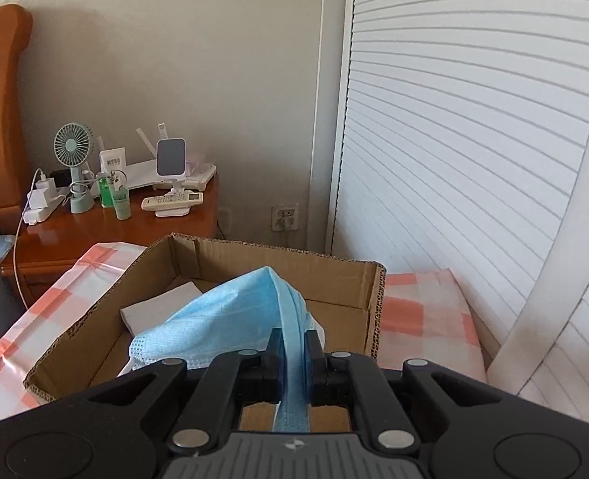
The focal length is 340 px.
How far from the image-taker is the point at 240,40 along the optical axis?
789 millimetres

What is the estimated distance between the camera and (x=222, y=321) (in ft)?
0.486

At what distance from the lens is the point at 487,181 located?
37.4cm

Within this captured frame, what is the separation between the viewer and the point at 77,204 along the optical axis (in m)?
0.706

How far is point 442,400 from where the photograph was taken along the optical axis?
6.6 centimetres

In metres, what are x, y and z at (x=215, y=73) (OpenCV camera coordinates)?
(-0.207, -0.436, 0.824)

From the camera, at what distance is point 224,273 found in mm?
403

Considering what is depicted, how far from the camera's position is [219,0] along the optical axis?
0.721 metres

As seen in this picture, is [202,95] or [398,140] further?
[202,95]

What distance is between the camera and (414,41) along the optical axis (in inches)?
19.34

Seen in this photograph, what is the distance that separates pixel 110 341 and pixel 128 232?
0.390 m

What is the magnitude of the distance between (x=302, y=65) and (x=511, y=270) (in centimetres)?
74.9

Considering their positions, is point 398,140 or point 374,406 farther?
point 398,140

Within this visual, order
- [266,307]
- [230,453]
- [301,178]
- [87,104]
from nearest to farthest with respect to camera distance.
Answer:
1. [230,453]
2. [266,307]
3. [87,104]
4. [301,178]

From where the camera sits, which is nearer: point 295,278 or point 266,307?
point 266,307

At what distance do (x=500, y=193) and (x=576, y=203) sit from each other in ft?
0.484

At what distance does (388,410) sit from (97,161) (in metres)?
0.951

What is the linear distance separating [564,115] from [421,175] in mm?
298

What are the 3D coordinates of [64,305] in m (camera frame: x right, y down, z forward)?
(-0.302, 0.082, 0.378)

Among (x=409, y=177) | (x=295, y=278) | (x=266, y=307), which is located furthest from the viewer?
(x=409, y=177)

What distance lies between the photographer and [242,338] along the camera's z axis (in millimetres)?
147

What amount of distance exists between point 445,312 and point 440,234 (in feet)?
0.475

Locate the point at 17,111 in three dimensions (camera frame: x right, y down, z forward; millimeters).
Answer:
(-696, -334, 627)
